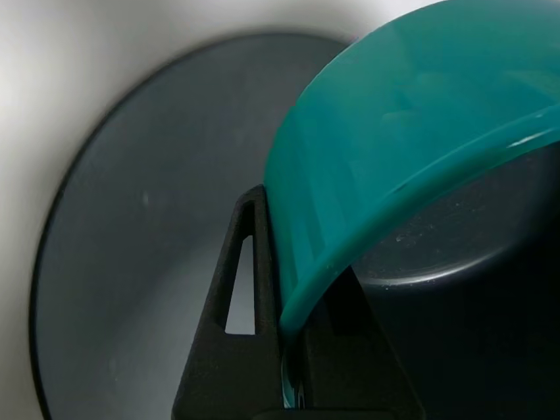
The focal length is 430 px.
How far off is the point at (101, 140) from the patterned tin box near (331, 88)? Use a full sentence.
The camera can't see the patterned tin box from here.
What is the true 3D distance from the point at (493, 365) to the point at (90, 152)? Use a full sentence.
Going straight from the point at (493, 365) to the point at (90, 152) covers 15.0 cm.
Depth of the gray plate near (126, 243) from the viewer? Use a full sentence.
The distance from the camera to the gray plate near (126, 243) is 16.5 cm.
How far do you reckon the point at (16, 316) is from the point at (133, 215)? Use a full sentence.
The direct distance between the point at (16, 316) and the point at (133, 215) works out to 5.6 cm.
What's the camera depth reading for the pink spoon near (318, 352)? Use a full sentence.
No pink spoon in view, so I can't say.
